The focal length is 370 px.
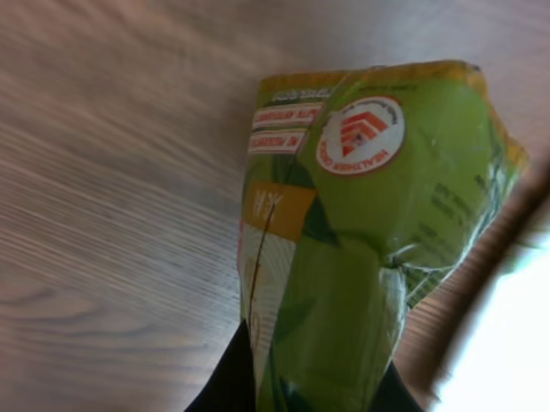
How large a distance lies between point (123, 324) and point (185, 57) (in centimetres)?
15.2

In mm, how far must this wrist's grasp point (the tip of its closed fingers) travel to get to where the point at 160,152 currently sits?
120

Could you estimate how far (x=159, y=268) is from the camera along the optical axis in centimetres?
20.3

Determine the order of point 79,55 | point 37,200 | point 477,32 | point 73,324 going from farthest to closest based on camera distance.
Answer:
point 73,324 > point 37,200 > point 79,55 > point 477,32

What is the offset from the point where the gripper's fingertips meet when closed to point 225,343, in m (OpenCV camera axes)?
(-0.033, 0.046, 0.122)

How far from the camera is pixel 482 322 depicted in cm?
17.1

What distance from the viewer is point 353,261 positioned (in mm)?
50

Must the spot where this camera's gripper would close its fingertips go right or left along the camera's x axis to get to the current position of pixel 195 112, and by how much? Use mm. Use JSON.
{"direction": "left", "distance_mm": 41}

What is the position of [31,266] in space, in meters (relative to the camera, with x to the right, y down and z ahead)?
(-0.134, 0.033, 0.211)

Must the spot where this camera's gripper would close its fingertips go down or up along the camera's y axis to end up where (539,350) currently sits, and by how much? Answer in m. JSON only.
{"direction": "down", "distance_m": 0.035}

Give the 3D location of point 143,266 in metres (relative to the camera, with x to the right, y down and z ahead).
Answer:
(-0.070, 0.032, 0.204)

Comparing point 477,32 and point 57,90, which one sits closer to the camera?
point 477,32

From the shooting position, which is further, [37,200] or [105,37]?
[37,200]

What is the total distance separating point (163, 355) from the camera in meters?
0.224

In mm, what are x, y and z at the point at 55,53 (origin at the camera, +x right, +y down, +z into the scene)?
(-98, -69, 171)

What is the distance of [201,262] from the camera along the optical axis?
0.200 meters

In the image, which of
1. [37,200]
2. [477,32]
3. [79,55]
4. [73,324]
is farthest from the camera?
[73,324]

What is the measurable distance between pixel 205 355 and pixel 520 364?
0.551 feet

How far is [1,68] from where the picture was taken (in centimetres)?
17.6

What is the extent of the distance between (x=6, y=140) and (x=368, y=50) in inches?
6.97

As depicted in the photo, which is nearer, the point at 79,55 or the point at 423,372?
the point at 79,55

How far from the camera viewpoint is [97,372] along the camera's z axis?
0.234 m

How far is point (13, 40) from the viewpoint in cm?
17.1

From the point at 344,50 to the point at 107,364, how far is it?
22.2cm

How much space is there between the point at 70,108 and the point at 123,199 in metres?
0.049

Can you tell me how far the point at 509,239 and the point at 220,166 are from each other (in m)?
0.147

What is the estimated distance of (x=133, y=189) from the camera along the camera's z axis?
0.190m
